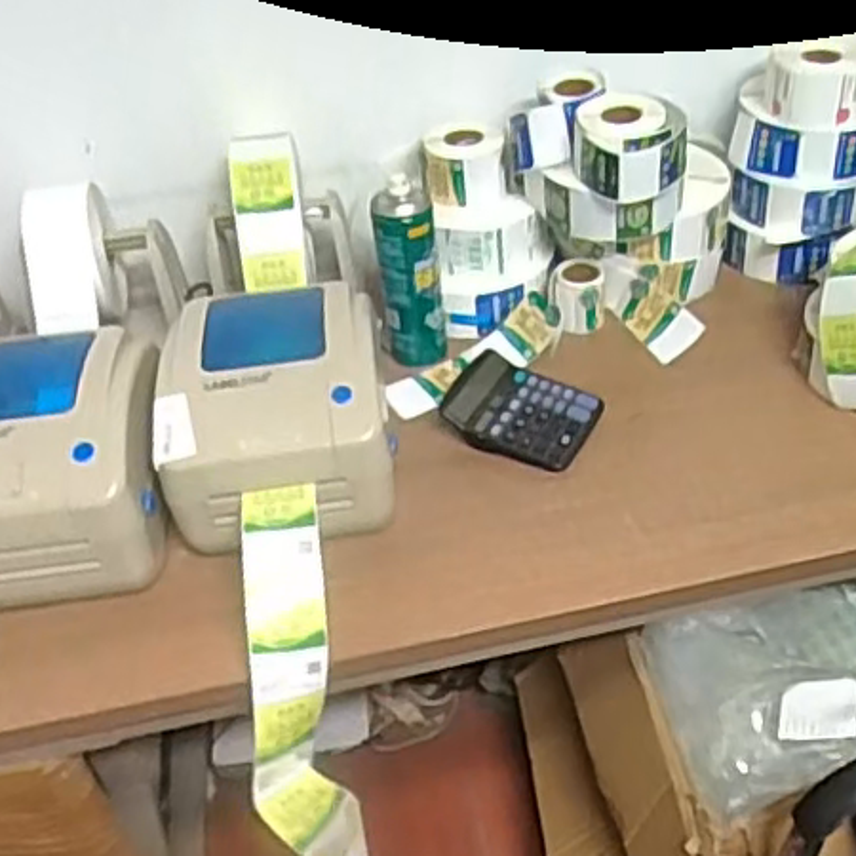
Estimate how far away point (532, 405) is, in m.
1.119
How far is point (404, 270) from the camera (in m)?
1.153
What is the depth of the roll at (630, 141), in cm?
114.8
